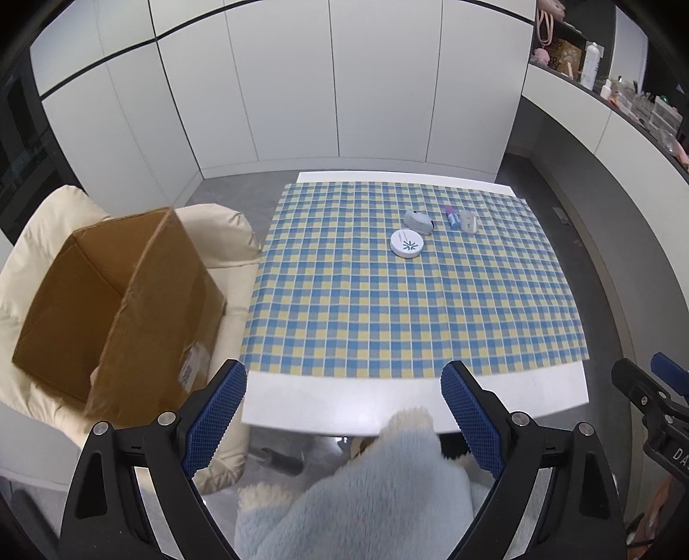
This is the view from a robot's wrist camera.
[INFO] breadth of the round white tin located at column 407, row 244: 5.9 centimetres
[INFO] the cream chair located at column 224, row 232 z-depth: 44.5 centimetres
[INFO] the low white table located at column 413, row 402 depth (from camera): 30.6 centimetres
